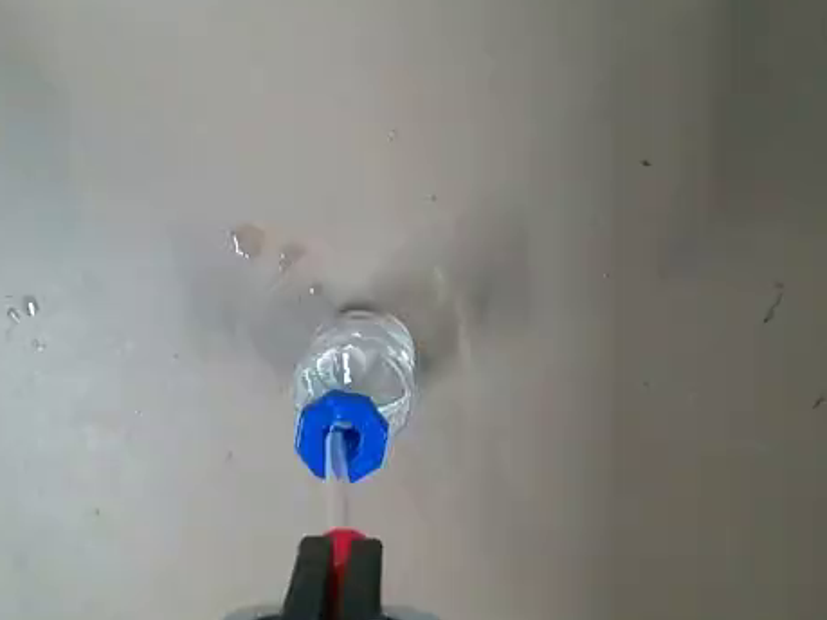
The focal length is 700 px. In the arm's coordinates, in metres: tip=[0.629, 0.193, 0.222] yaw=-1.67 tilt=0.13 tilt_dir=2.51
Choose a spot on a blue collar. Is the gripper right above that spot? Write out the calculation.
Blue collar: pixel (339, 431)
Spot straight below the gripper: (382, 393)
Gap right in the picture ~ -0.014 m
Gap up in the picture ~ -0.009 m
Picture right, in the arm's axes = (cos(yaw), sin(yaw)) = (cos(-1.67), sin(-1.67)) = (-0.099, -0.995)
Picture up, in the arm's axes = (-sin(yaw), cos(yaw)) = (0.995, -0.099)
Move = gap right * picture right + gap up * picture up = -0.014 * (-0.099, -0.995) + (-0.009) * (0.995, -0.099) = (-0.008, 0.015) m
Target = tip + move = (0.629, 0.193) + (-0.008, 0.015) = (0.621, 0.208) m
Length of the move = sqrt((-0.008)**2 + 0.015**2) = 0.017 m
Lined up (within 0.02 m)? 0.017 < 0.02, so yes
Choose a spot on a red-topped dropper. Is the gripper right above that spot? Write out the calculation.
Red-topped dropper: pixel (339, 559)
Spot straight below the gripper: (382, 393)
Gap right in the picture ~ 0.002 m
Gap up in the picture ~ 0.012 m (as if seen from straight overhead; perspective puts the point's pixel below the landing spot)
Picture right, in the arm's axes = (cos(yaw), sin(yaw)) = (cos(-1.67), sin(-1.67)) = (-0.099, -0.995)
Picture up, in the arm's axes = (-sin(yaw), cos(yaw)) = (0.995, -0.099)
Move = gap right * picture right + gap up * picture up = 0.002 * (-0.099, -0.995) + 0.012 * (0.995, -0.099) = (0.012, -0.003) m
Target = tip + move = (0.629, 0.193) + (0.012, -0.003) = (0.641, 0.190) m
Length of the move = sqrt(0.012**2 + (-0.003)**2) = 0.012 m
Lined up (within 0.02 m)? 0.012 < 0.02, so yes
